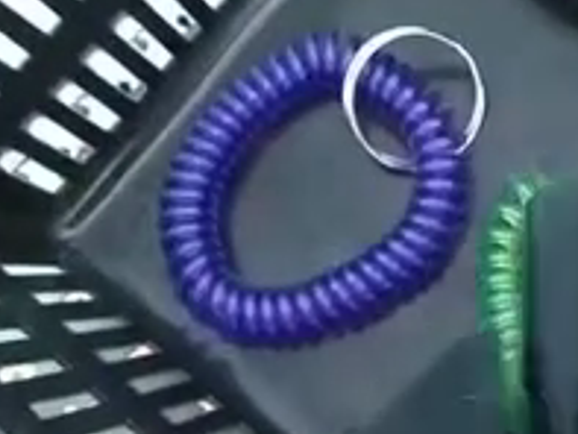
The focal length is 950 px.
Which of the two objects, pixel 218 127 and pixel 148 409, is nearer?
pixel 148 409

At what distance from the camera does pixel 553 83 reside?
0.160 meters

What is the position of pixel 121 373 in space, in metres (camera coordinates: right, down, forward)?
(-0.023, 0.022, 0.143)

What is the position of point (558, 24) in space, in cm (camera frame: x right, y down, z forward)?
(4.8, -3.4, 16.2)

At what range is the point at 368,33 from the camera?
0.169 metres

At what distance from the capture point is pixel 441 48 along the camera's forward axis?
16.6 cm

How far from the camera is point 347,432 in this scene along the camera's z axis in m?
0.156

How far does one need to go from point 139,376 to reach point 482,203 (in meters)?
0.062

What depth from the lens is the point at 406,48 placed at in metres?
0.167

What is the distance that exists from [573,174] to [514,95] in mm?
17

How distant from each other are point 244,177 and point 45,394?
0.058 metres

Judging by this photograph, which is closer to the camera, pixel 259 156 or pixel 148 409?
pixel 148 409

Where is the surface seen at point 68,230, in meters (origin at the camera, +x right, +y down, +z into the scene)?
(-0.036, 0.002, 0.173)

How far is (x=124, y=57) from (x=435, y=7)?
53 millimetres

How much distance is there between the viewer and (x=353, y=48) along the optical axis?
16.5 cm

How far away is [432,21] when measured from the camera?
0.549 feet

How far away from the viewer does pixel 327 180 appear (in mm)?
167

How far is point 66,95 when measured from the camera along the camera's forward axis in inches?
6.58
